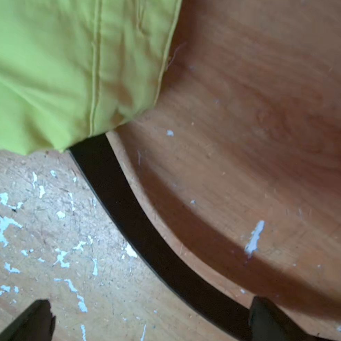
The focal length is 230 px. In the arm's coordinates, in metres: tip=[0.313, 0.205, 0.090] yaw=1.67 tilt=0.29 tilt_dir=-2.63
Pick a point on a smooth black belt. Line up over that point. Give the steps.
Smooth black belt: pixel (138, 228)
Spot straight below the gripper: (165, 233)
Offset right in the image ≈ -0.018 m
Offset up in the image ≈ 0.007 m
Image right, in the arm's axes = (cos(yaw), sin(yaw)) = (cos(1.67), sin(1.67)) = (-0.099, 0.995)
Image up, in the arm's axes = (-sin(yaw), cos(yaw)) = (-0.995, -0.099)
Move = offset right · image right + offset up · image up = -0.018 · (-0.099, 0.995) + 0.007 · (-0.995, -0.099) = (-0.005, -0.019) m
Target = tip + move = (0.313, 0.205) + (-0.005, -0.019) = (0.308, 0.186) m
Distance to move = √((-0.005)² + (-0.019)²) = 0.01965 m
Lined up before the move (within 0.02 m)? 0.01965 < 0.02, so yes
